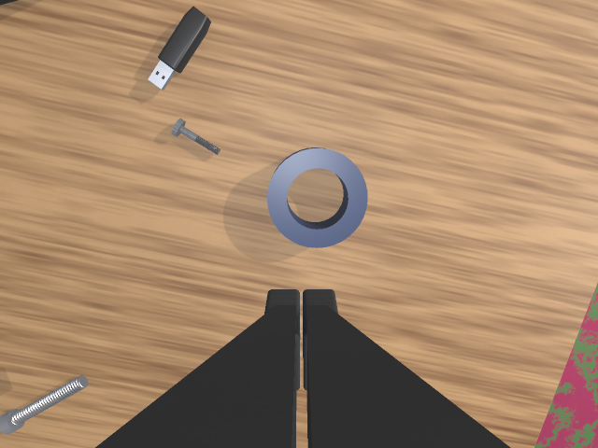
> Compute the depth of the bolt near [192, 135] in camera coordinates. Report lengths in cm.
21.7 centimeters
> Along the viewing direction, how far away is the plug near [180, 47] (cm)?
20.3 centimeters
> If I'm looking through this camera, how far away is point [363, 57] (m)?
0.218 meters
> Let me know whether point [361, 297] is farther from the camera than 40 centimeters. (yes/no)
No
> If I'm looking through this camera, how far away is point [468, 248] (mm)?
241 millimeters
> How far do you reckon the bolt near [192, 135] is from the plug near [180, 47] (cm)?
4.3 centimeters
